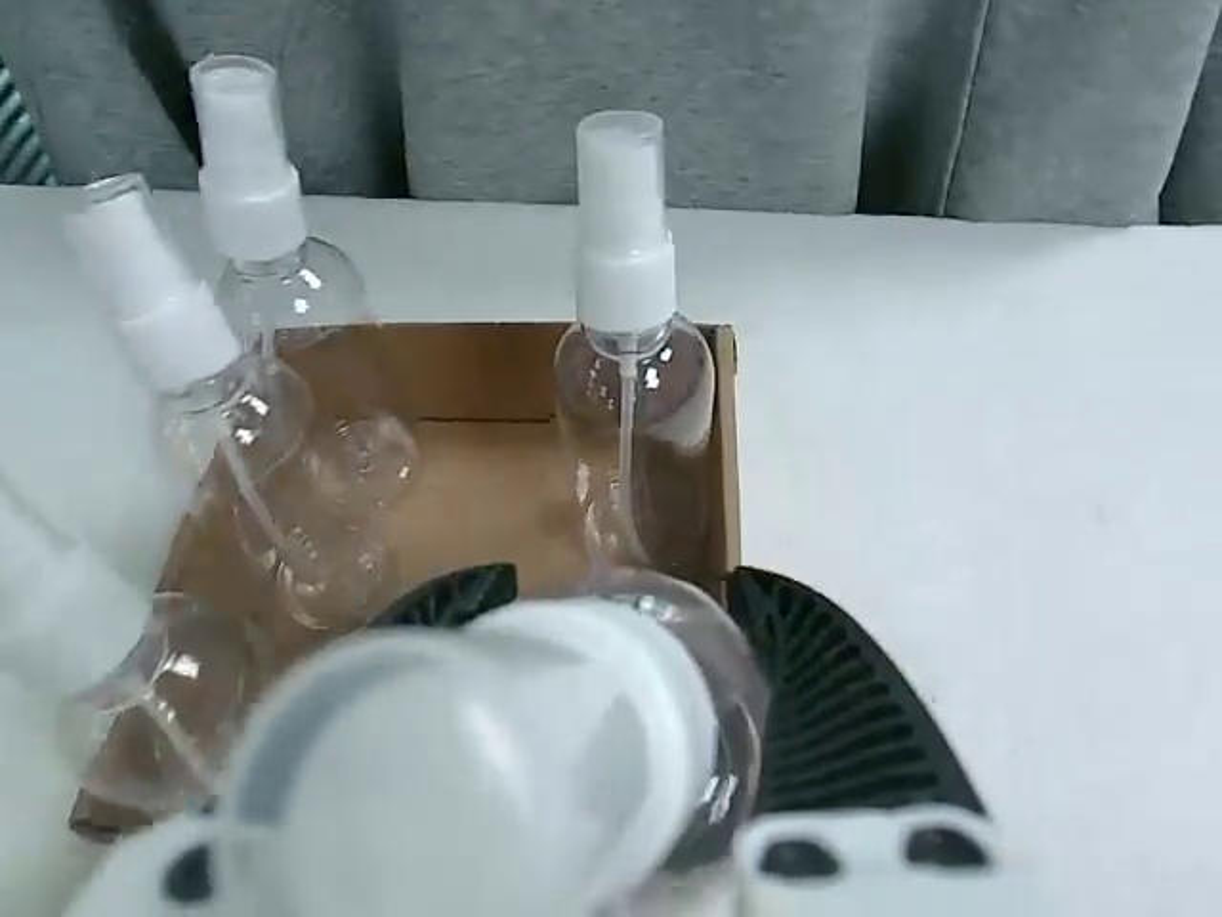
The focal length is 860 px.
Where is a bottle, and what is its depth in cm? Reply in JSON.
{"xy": [264, 402], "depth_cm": 20.3}
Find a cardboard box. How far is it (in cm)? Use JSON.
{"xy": [489, 501], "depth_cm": 30.2}
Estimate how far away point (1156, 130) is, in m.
0.325
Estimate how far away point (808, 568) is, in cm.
28.9
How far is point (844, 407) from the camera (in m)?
0.328
